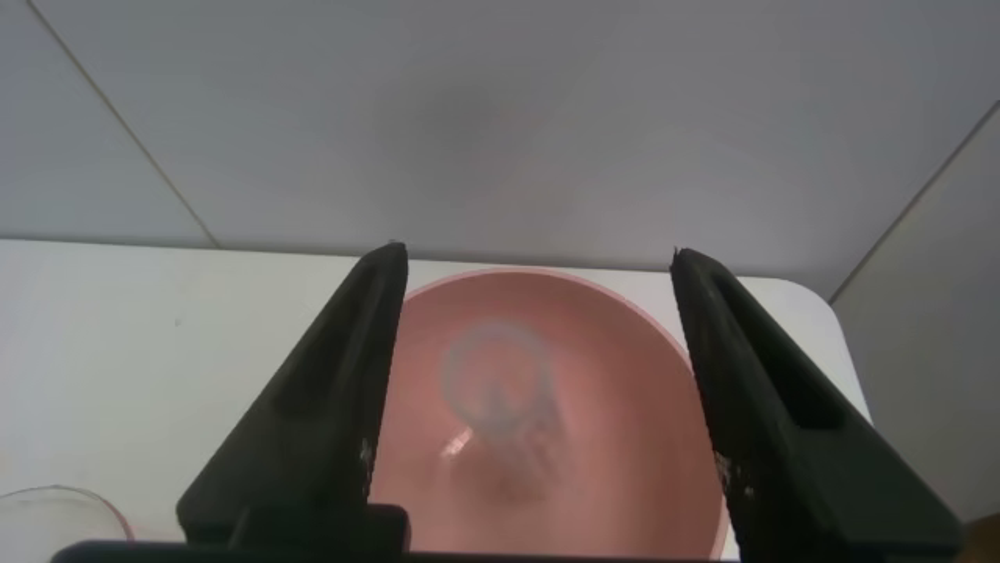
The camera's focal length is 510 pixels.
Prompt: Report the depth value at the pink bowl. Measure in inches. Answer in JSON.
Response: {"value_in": 8.0}

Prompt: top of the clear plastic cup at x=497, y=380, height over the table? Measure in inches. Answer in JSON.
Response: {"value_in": 1.8}

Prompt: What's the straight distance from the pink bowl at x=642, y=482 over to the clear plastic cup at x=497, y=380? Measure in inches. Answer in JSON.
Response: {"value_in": 3.1}

